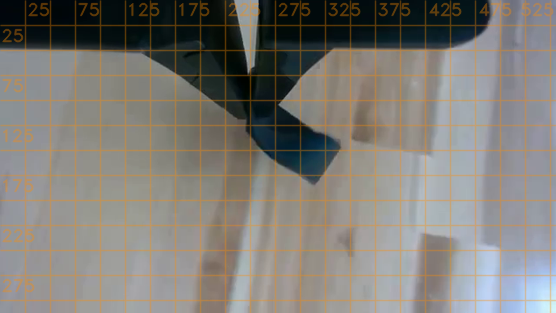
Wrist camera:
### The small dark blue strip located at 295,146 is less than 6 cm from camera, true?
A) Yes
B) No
B

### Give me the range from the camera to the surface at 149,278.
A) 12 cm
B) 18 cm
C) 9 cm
A

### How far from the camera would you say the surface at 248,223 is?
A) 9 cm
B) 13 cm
B

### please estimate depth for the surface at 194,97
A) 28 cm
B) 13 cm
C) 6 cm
B

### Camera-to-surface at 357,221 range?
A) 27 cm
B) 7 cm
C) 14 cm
C

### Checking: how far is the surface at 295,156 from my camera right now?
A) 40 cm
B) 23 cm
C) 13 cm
C

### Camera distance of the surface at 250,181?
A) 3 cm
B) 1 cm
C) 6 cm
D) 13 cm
D

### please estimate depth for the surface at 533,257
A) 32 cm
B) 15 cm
B

